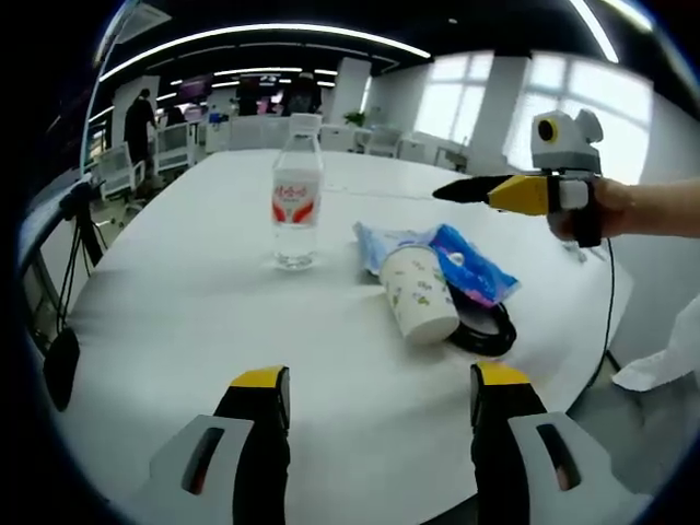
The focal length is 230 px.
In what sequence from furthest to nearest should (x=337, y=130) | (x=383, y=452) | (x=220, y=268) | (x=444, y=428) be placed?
(x=337, y=130) → (x=220, y=268) → (x=444, y=428) → (x=383, y=452)

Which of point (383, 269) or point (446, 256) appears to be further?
point (446, 256)

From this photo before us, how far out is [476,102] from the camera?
8.134ft

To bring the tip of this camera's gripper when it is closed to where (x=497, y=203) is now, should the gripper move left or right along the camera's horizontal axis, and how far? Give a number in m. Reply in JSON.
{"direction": "right", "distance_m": 0.080}

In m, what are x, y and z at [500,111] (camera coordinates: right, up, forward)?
(1.662, 2.061, 2.158)

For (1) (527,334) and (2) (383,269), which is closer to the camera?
(2) (383,269)

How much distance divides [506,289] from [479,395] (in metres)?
0.200

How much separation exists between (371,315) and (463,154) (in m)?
3.194

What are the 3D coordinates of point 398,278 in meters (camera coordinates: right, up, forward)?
(0.024, -0.008, 0.213)

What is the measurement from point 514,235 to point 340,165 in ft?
1.996

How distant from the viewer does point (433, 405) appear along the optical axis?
0.167 meters

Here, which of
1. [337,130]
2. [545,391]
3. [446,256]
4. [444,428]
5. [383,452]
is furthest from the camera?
[337,130]

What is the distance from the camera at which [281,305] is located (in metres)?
0.223

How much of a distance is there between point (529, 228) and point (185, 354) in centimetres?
93.6

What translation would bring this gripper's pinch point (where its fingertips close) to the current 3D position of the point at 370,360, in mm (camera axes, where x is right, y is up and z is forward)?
(0, -30, 71)

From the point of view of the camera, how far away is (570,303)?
34.4 cm

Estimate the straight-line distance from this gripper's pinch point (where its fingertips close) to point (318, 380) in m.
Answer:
0.072

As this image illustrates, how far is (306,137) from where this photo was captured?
0.192 meters

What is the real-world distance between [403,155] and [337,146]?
975mm

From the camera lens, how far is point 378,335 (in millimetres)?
219

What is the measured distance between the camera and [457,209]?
2.007 feet

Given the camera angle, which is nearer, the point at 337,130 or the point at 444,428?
the point at 444,428

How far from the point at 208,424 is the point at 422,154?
12.239 ft

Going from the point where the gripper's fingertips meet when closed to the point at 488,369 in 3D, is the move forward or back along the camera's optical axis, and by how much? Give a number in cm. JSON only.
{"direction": "back", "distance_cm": 3.1}

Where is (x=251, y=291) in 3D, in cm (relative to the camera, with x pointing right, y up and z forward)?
(-13.3, -2.4, 22.8)

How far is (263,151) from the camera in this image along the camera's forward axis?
2.719ft

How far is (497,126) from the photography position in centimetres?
228.1
